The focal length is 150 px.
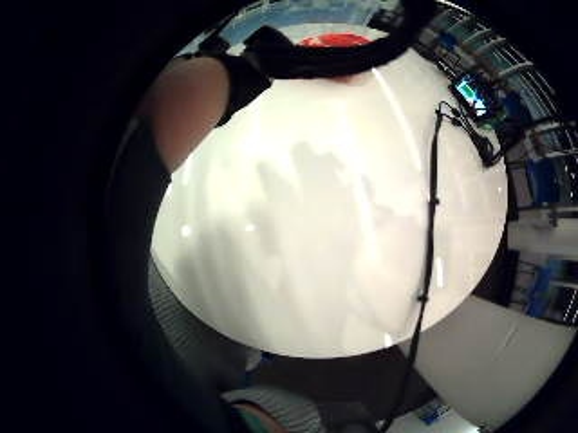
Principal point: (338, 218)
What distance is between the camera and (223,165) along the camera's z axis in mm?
159

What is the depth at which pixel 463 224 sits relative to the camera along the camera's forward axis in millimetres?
167

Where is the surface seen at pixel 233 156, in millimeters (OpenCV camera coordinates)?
(-147, -87, 161)

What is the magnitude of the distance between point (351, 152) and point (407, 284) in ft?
0.558

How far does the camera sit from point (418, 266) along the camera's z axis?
6.14 inches

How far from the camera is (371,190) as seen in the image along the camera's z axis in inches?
6.38

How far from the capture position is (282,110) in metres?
0.171

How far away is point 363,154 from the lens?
6.47 inches

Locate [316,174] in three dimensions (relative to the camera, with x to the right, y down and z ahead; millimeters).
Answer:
(-25, -50, 162)

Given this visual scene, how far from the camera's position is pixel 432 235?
0.158 m

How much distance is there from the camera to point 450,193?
17.2cm

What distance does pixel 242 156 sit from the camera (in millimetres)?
161

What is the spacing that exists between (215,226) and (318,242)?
0.456 ft

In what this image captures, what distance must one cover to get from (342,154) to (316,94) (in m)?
0.124

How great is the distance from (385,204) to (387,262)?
0.065 meters

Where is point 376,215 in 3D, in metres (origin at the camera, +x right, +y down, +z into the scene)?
(0.041, -0.003, 0.159)

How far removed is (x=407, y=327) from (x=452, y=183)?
0.213m

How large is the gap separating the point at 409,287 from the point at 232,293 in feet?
0.717
